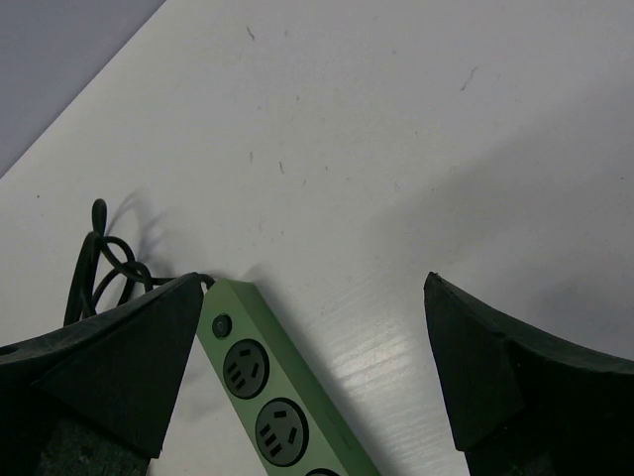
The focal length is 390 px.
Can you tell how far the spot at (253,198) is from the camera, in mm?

The spot at (253,198) sits about 320 mm away.

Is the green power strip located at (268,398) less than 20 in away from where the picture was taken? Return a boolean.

True

